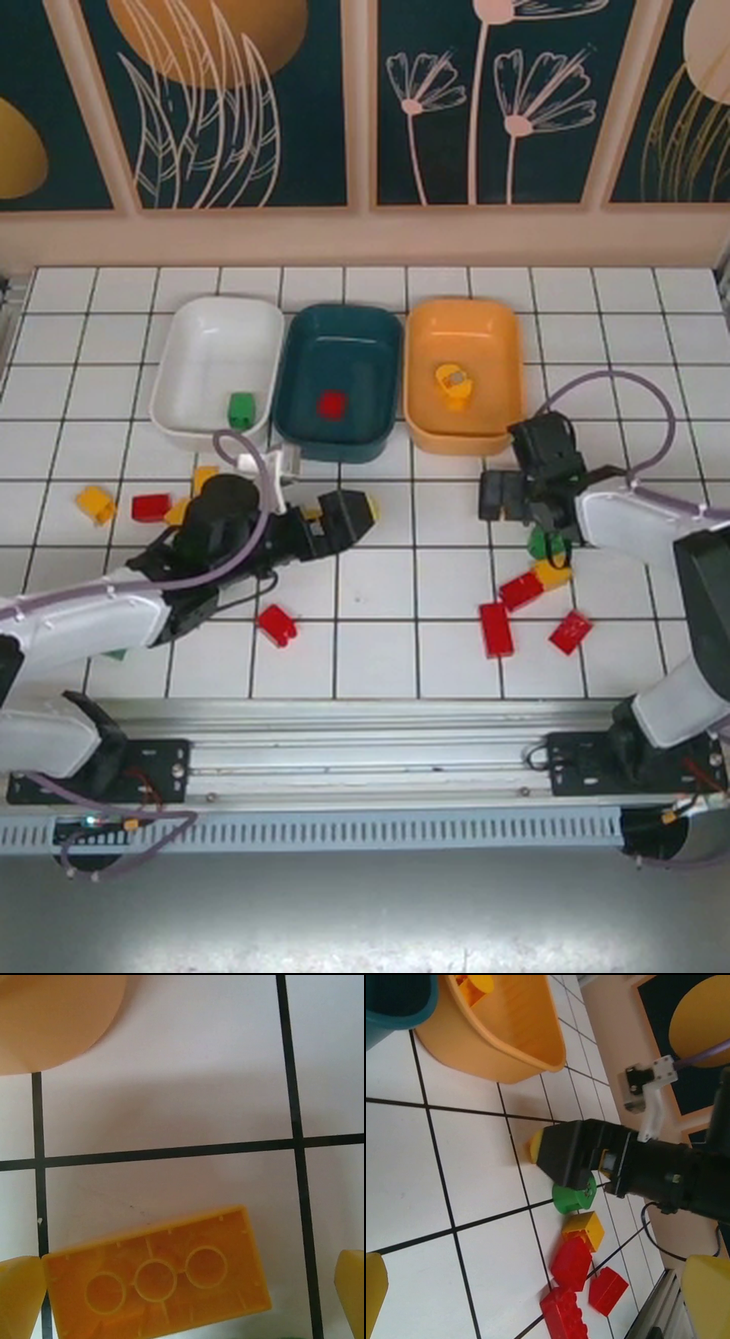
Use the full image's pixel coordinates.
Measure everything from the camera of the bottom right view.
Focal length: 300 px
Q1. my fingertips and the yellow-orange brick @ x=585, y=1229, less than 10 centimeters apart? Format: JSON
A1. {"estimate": false}

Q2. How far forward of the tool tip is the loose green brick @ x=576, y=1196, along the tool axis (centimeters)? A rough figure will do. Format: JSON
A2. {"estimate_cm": 21}

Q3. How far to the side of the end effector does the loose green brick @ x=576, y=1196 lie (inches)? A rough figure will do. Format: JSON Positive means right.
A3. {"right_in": 2}

